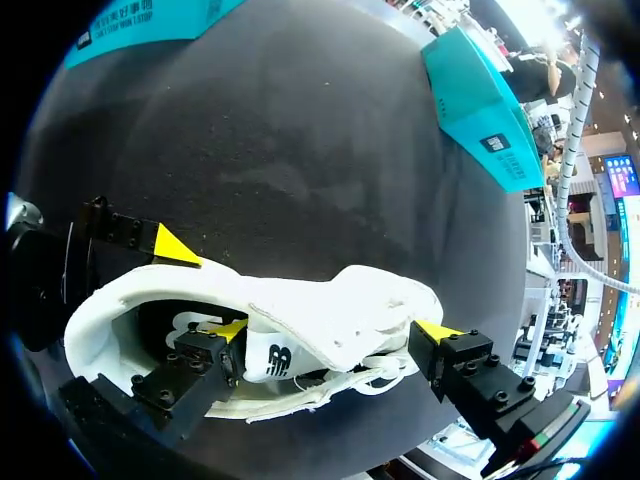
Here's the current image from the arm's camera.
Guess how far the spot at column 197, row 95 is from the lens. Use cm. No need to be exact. It's about 14 centimetres away.
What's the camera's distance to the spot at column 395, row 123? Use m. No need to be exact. Approximately 0.25 metres.
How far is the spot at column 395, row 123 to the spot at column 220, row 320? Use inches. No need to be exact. Looks like 12 inches.
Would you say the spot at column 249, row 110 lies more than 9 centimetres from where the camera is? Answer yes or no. Yes.
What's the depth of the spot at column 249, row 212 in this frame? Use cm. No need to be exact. I'd say 17 centimetres.
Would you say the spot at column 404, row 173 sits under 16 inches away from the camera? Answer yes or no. Yes.
